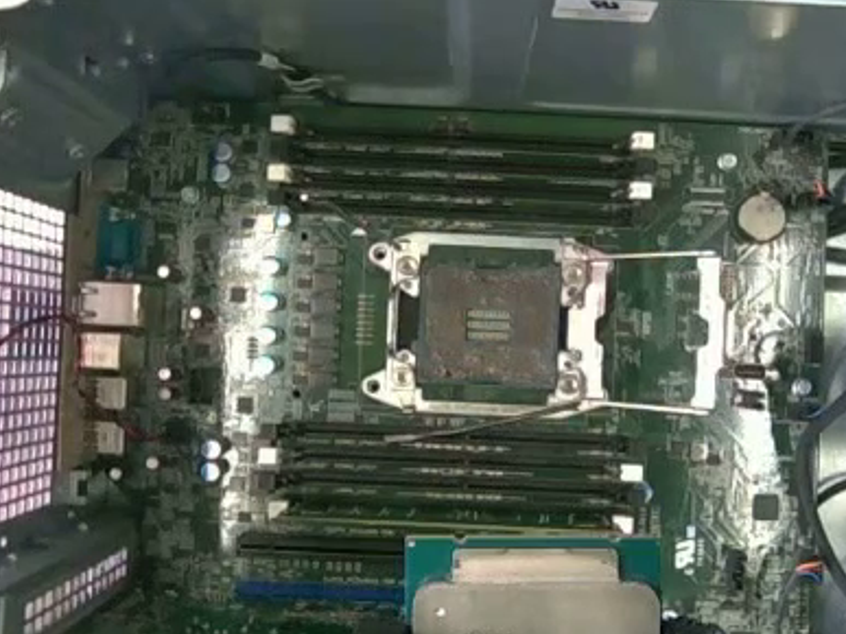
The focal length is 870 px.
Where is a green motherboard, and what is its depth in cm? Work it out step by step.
Location: (357, 298)
Edge pixels: (122, 421), (797, 418)
Span in pixels = sqrt((797 - 122)^2 + (421 - 418)^2) = 675 px
True span ≈ 28.5 cm
Depth = focal length * true span / span in pixels = 870 * 28.5 / 675 = 36.7 cm
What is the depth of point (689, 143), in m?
0.373
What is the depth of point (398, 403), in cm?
36.7
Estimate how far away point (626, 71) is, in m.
0.315
